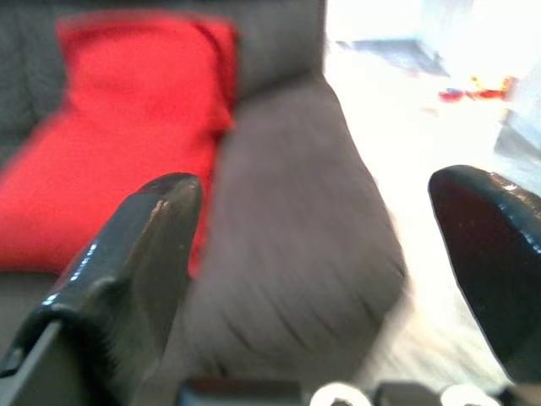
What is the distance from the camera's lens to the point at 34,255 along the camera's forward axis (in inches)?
16.67

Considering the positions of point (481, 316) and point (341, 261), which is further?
point (341, 261)

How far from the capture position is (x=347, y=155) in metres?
0.500

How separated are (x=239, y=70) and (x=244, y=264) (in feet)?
1.733

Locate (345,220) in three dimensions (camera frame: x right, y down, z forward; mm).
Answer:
(85, 27, 383)

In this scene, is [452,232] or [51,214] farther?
[51,214]

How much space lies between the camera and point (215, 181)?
52.4cm

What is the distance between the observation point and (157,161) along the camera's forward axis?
0.501 metres

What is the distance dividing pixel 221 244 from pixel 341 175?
18.2cm

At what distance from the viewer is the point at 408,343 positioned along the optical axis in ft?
2.803

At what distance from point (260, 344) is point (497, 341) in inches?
11.47

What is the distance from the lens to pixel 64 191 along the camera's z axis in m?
0.443

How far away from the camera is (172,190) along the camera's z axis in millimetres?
80

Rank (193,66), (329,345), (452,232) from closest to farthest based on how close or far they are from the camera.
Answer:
(452,232)
(329,345)
(193,66)

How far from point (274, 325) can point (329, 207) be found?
149mm

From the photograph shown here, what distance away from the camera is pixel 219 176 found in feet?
1.734

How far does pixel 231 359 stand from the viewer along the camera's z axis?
352 millimetres

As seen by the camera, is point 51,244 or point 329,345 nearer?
point 329,345

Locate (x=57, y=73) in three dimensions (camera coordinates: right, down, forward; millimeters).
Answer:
(-507, -294, 811)

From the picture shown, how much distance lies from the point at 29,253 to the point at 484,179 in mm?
498

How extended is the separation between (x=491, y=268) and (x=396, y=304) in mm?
283

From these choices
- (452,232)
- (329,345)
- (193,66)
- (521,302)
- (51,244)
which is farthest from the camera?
(193,66)

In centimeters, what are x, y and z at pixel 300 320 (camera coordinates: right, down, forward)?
(2.9, 11.8, 32.3)
